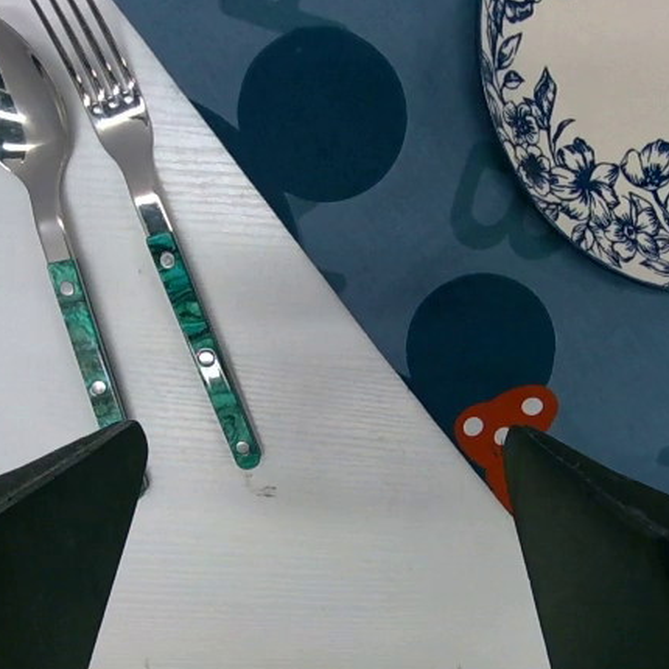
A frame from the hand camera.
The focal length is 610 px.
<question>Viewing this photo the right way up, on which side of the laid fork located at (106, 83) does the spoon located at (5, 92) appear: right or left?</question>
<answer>left</answer>
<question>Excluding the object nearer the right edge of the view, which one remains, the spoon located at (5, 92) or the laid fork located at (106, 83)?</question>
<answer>the spoon</answer>
